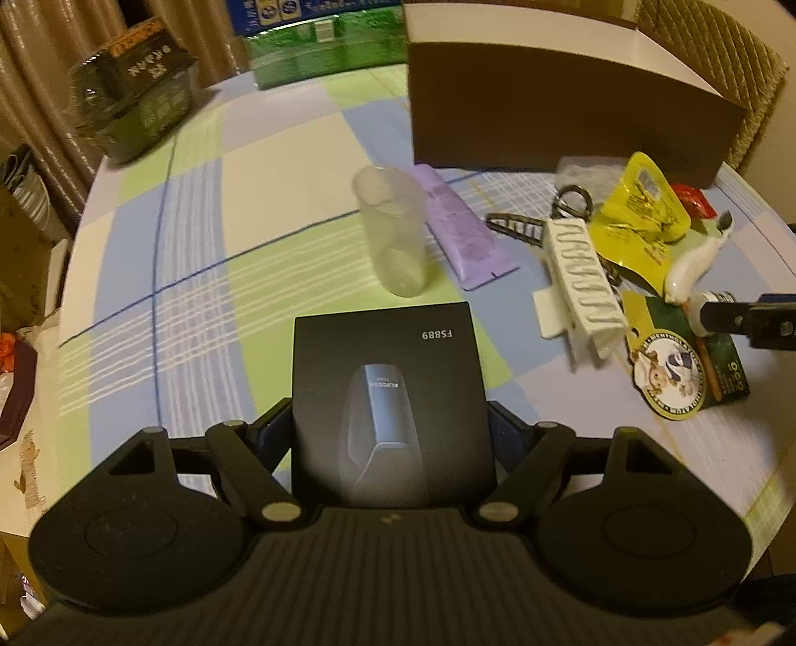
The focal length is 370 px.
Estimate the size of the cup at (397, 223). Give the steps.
Actual span: about 8.4 cm
Edges: (383, 167), (415, 295)
Span in the image = sqrt((415 - 383)^2 + (295 - 167)^2) = 132 px
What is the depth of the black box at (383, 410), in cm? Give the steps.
Actual span: about 7.4 cm
Edges: (293, 418), (485, 402)
Span in the image = sqrt((485 - 293)^2 + (418 - 402)^2) = 193 px
Depth = focal length * actual span / span in the image = 370 * 7.4 / 193 = 14.2 cm
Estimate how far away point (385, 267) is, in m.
0.227
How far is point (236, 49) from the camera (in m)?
1.009
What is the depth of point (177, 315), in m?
0.254
